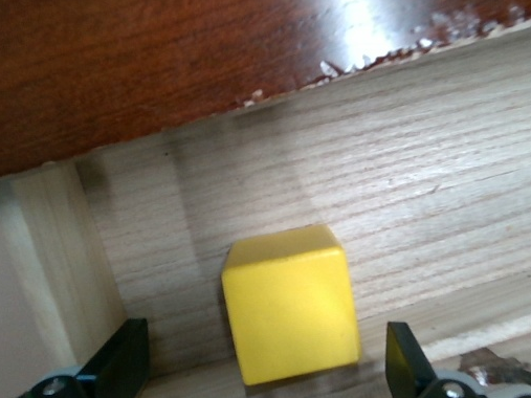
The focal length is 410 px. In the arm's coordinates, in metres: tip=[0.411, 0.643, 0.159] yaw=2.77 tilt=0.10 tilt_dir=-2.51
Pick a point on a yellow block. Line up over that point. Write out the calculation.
Yellow block: at (287, 282)
Where the gripper would land: (271, 330)
Error right in the image: about 0.007 m
Error up in the image: about 0.020 m
Image right, in the arm's axes = (cos(yaw), sin(yaw)) = (cos(2.77), sin(2.77)) = (-0.932, 0.363)
Image up, in the arm's axes = (-sin(yaw), cos(yaw)) = (-0.363, -0.932)
Move = error right * image right + error up * image up = 0.007 * (-0.932, 0.363) + 0.020 * (-0.363, -0.932) = (-0.014, -0.016) m
Goal = tip + move = (0.411, 0.643) + (-0.014, -0.016) = (0.397, 0.627) m
Distance to move = sqrt((-0.014)^2 + (-0.016)^2) = 0.021 m
Lined up before the move (within 0.02 m)? 0.021 >= 0.02, so no
